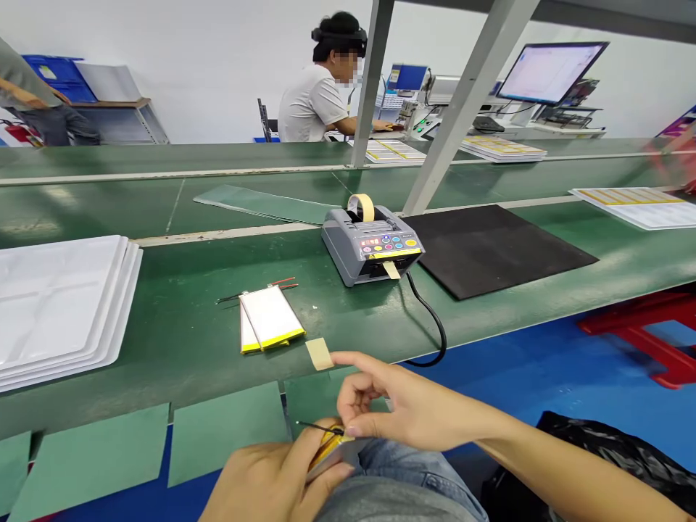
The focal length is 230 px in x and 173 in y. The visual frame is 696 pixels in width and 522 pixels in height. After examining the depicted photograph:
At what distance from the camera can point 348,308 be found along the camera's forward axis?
0.41m

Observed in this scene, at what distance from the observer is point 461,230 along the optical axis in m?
0.62

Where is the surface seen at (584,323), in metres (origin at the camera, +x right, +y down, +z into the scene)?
(1.487, 0.522, 1.560)

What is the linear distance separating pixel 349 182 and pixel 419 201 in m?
0.46

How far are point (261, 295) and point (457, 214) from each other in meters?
0.59

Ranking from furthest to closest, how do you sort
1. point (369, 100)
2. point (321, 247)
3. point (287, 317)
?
point (369, 100) > point (321, 247) > point (287, 317)

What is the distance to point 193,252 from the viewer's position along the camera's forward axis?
1.501 ft

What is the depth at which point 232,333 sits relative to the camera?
13.28 inches

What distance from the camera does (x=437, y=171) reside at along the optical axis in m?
0.53

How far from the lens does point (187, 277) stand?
1.350 feet

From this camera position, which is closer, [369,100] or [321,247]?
[321,247]

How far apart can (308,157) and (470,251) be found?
1234 millimetres

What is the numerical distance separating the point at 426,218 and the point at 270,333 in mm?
548

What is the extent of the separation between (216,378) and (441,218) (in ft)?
2.20

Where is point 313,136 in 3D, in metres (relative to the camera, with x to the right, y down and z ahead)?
(-0.196, -0.913, 1.239)

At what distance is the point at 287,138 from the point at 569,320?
2268 mm

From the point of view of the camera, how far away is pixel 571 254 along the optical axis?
1.975 ft

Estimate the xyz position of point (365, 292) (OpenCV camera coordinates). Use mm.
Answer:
(31, 79, 440)

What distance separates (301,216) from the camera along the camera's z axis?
24.27 inches

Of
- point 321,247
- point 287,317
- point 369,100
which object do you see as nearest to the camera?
point 287,317

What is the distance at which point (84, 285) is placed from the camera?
1.022 feet
